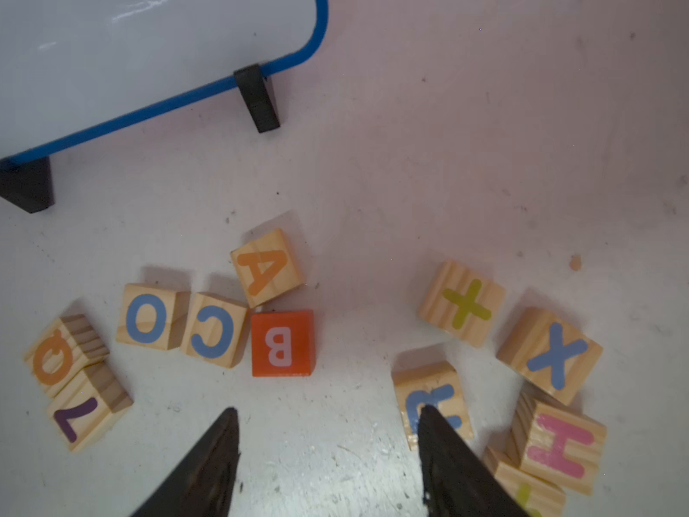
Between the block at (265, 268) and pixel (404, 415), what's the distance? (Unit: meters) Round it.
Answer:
0.10 metres
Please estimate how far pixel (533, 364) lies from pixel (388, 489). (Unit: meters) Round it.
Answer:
0.09 metres
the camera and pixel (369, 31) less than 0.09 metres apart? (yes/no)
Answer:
No
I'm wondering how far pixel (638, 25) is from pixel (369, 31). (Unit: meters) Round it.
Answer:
0.15 metres
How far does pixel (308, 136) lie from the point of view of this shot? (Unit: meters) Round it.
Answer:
0.17 metres
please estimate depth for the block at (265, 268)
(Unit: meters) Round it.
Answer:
0.15 metres
